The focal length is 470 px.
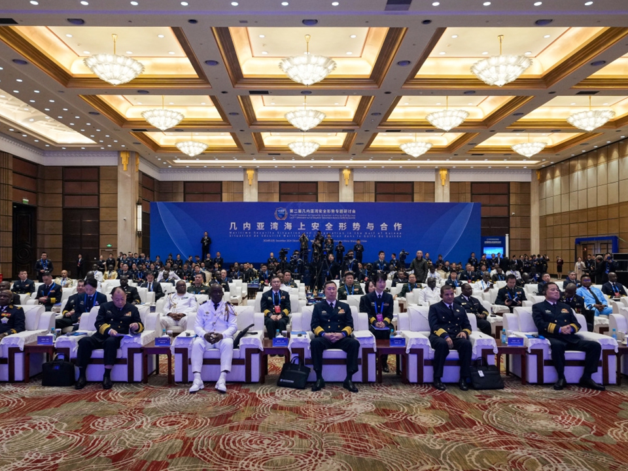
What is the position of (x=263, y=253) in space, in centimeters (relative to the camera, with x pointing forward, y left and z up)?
(1835, 194, -70)

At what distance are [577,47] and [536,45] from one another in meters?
0.82

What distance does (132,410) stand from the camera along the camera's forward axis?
424 cm

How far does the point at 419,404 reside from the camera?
4365 millimetres

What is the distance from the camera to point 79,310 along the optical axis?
21.7ft

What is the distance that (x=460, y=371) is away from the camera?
4.98 metres

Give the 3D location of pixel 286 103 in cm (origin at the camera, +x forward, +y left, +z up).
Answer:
(1460, 84, 410)

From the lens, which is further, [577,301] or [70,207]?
[70,207]

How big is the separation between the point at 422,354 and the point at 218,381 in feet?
7.11

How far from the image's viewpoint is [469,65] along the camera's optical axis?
11.3 metres

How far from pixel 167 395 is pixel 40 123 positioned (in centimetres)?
1575

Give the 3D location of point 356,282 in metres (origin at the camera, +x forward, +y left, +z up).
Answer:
(9.33, -0.84, -0.93)

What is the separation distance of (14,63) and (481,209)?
19695 mm

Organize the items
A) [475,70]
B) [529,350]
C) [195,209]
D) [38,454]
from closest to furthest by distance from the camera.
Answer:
[38,454] → [529,350] → [475,70] → [195,209]

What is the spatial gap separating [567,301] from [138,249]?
1793cm

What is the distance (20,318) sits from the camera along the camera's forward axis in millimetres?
5481

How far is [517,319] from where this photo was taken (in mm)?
5542

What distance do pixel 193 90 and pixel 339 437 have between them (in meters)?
10.3

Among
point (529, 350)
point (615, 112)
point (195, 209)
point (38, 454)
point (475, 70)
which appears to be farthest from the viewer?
point (195, 209)

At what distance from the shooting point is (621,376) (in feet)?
16.5

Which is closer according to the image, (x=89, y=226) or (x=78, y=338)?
(x=78, y=338)

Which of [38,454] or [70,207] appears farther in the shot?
[70,207]

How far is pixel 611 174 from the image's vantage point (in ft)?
59.2
